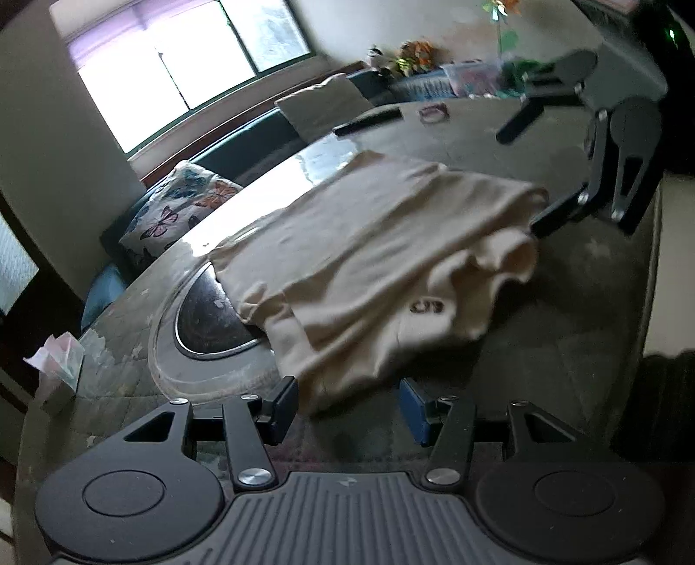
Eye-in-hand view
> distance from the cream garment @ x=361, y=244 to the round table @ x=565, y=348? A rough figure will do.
180 mm
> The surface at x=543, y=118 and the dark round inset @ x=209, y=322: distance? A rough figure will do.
558 mm
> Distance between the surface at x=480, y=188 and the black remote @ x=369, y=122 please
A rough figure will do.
501 mm
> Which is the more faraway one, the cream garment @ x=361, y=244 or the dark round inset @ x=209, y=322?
The dark round inset
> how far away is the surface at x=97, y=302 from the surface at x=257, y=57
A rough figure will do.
2527 mm
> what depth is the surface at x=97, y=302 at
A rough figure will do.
1023 mm
